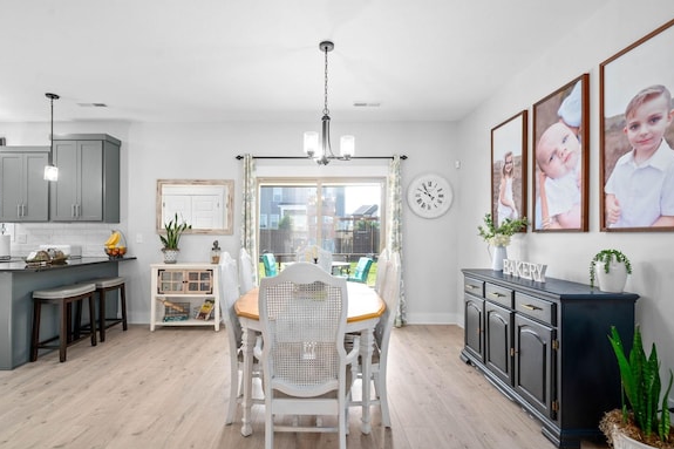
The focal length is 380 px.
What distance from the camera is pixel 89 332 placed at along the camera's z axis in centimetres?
436

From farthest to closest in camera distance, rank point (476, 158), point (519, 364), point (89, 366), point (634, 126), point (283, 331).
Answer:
1. point (476, 158)
2. point (89, 366)
3. point (519, 364)
4. point (634, 126)
5. point (283, 331)

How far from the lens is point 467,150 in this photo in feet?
16.0

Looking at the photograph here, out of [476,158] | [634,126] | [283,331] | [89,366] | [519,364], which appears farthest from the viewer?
[476,158]

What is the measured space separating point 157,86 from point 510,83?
3582 mm

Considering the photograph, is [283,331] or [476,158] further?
[476,158]

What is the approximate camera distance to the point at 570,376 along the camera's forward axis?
2.17 metres

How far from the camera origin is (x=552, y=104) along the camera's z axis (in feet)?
9.92

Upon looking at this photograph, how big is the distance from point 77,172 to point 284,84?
9.94 feet

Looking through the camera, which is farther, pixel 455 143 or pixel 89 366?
pixel 455 143

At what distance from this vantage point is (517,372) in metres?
2.66

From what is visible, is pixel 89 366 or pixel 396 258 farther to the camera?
pixel 89 366

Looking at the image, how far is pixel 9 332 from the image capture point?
11.1ft

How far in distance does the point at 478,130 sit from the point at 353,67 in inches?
75.4

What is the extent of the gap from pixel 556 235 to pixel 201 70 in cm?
342

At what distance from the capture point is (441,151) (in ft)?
17.0

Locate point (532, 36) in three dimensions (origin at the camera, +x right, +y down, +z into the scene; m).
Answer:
(1.51, -1.45, 2.92)

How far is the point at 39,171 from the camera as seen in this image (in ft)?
15.8

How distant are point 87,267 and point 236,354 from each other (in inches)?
125

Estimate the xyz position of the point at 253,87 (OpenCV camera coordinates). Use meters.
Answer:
(-0.87, -1.43, 3.93)

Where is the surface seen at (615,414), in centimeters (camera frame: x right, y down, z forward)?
(142, 97, 194)

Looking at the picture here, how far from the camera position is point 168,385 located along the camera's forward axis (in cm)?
307

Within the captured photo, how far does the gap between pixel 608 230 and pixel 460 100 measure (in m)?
2.42
